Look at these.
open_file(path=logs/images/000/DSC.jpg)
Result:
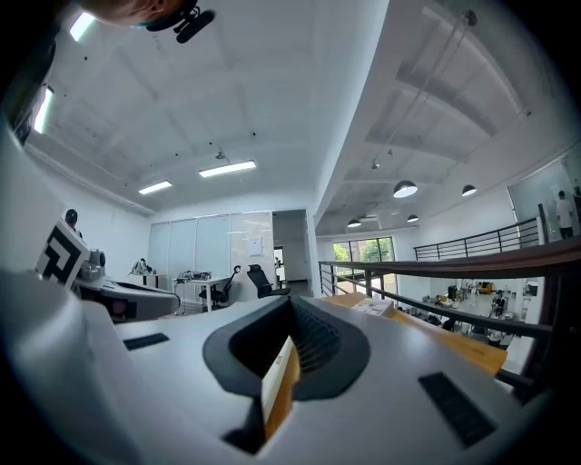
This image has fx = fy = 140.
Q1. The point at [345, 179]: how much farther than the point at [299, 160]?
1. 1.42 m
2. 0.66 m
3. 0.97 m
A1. 2

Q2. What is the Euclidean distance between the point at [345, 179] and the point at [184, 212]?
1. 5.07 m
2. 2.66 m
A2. 1

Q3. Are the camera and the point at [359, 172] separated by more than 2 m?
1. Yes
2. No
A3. 1

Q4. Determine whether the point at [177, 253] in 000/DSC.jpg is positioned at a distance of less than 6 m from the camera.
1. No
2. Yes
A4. 2

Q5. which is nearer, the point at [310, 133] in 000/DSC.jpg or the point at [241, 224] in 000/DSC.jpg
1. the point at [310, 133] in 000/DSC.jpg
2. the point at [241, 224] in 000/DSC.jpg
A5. 1

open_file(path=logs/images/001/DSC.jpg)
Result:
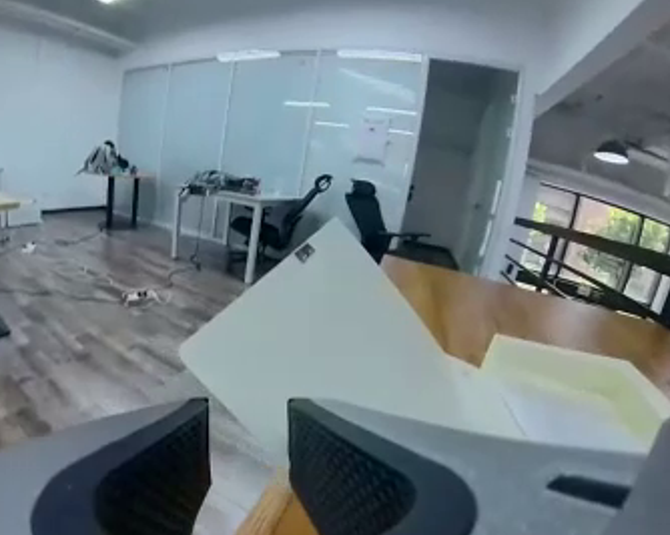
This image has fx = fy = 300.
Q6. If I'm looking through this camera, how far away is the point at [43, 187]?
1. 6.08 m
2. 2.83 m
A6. 2

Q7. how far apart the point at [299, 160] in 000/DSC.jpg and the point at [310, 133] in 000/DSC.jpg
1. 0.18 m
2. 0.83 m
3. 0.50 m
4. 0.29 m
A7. 2

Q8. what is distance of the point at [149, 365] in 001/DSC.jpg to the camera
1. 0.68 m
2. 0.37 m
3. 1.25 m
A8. 3

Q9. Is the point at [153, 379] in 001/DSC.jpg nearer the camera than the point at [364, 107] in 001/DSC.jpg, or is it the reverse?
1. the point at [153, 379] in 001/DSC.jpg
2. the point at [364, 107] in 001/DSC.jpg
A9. 1

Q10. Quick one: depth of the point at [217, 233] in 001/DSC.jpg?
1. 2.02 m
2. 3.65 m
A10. 2

